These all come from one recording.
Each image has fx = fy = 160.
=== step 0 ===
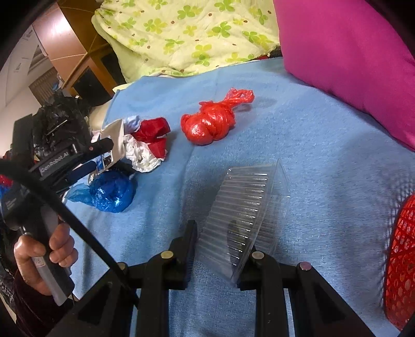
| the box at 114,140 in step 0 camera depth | 18.6cm |
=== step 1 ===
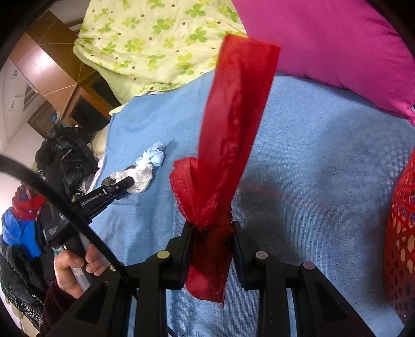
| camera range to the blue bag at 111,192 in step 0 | 19.6cm |
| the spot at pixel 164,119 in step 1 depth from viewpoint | 41.2cm |
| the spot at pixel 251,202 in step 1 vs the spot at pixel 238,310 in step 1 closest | the spot at pixel 238,310 in step 1 |
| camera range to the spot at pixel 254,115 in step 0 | 21.9cm |
